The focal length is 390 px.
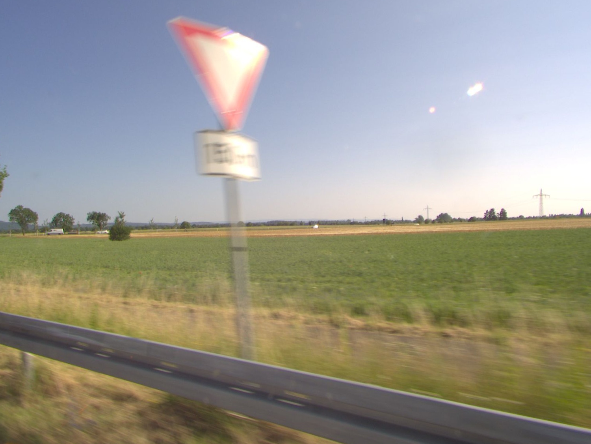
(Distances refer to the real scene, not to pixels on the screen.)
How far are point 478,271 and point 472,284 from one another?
2826 millimetres

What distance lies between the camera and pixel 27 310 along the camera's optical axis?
21.3ft

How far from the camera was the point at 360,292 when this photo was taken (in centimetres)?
1394

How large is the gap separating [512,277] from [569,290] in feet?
10.6

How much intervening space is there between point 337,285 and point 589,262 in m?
13.9

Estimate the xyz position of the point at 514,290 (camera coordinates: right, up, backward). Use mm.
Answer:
(7135, -2169, -13043)

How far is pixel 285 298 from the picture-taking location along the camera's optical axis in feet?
41.1

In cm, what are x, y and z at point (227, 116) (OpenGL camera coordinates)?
(-51, 76, -291)

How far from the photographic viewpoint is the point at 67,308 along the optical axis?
617cm

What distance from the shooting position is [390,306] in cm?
1027

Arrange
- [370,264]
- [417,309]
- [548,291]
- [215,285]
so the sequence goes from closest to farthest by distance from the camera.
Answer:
1. [417,309]
2. [548,291]
3. [215,285]
4. [370,264]

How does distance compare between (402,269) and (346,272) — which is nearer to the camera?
(346,272)

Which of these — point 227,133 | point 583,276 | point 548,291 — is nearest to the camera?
point 227,133

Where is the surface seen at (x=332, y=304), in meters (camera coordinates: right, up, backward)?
(1.04, -2.26, -11.00)

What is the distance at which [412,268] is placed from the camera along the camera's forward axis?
18.5 meters

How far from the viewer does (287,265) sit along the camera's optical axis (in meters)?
23.0

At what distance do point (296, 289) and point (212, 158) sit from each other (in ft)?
41.8

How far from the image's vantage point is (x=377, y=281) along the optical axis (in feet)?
52.6

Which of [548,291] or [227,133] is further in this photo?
[548,291]

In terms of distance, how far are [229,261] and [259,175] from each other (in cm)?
2398

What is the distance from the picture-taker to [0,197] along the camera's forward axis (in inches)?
746

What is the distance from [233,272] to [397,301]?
1106 centimetres

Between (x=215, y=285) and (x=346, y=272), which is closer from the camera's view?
(x=215, y=285)
